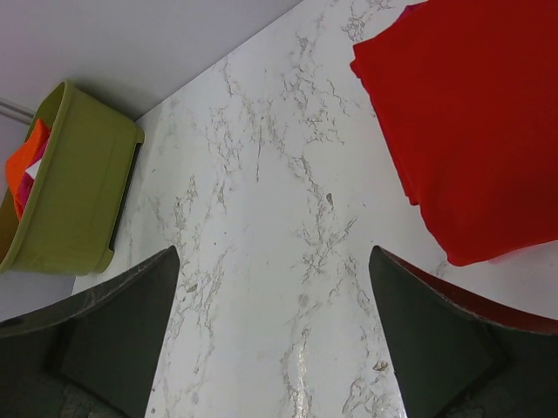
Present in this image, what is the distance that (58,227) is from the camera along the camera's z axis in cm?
59.1

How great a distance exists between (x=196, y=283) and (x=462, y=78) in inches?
15.13

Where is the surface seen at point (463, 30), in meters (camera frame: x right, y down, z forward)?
(0.128, -0.123, 0.231)

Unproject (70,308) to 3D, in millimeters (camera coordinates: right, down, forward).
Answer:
(-52, 25, 85)

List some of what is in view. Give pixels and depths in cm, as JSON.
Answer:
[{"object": "red shirt", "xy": [480, 122], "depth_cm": 20.1}]

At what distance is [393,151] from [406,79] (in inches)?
2.14

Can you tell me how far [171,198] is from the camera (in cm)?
58.0

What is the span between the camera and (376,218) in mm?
311

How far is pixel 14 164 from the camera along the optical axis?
690mm

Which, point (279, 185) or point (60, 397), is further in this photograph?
point (279, 185)

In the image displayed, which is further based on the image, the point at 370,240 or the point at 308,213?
the point at 308,213

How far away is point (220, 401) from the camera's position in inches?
14.80

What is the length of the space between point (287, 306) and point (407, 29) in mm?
271

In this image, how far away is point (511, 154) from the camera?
0.181 m

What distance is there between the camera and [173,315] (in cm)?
48.0

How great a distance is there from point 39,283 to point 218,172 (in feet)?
1.885

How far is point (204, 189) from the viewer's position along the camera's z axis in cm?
52.0

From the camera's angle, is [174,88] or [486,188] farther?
[174,88]
